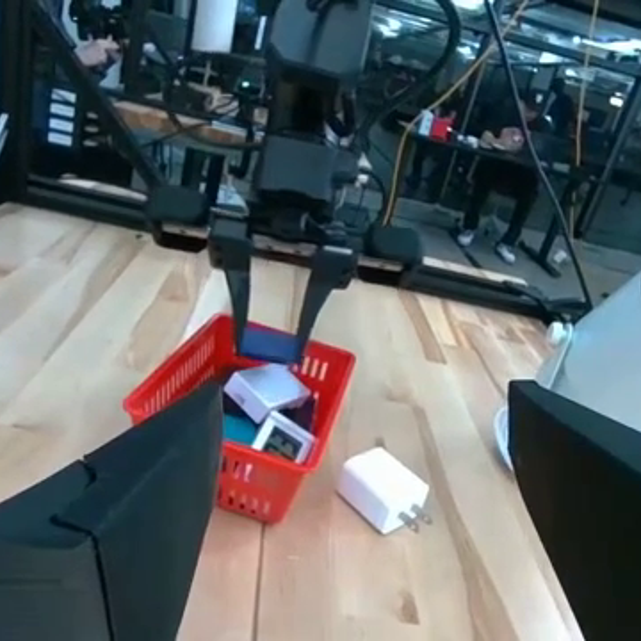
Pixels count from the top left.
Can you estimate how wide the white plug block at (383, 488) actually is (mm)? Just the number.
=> 56
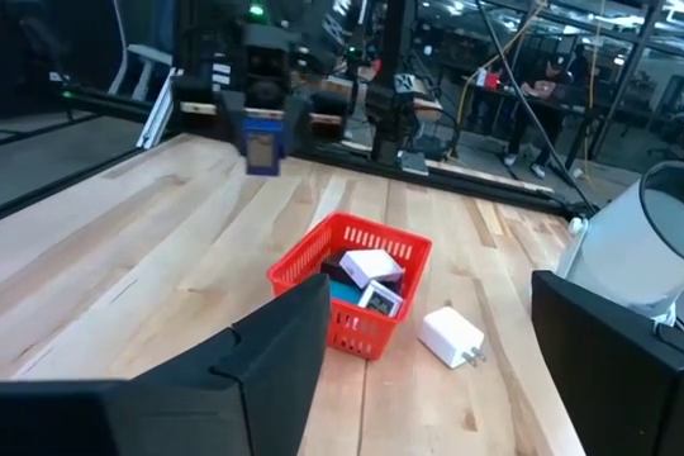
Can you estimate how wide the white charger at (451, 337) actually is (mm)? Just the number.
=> 42
